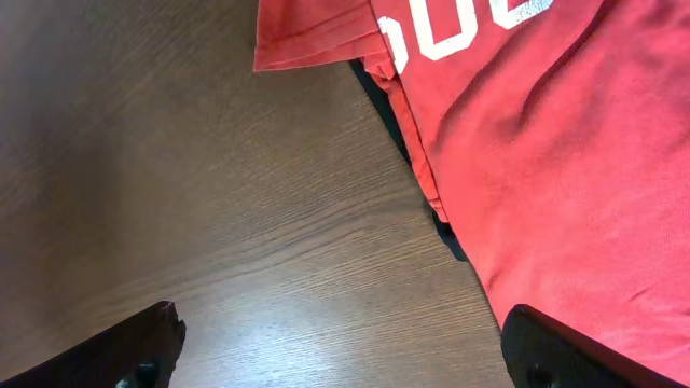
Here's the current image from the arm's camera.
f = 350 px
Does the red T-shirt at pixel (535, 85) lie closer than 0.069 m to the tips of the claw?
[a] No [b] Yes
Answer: [a]
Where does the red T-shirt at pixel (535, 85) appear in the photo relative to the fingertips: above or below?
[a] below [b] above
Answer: [b]
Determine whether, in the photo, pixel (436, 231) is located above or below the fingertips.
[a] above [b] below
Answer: [a]
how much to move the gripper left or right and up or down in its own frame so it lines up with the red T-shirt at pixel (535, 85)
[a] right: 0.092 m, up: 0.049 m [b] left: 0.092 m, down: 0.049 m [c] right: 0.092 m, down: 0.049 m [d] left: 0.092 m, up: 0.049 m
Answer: [a]
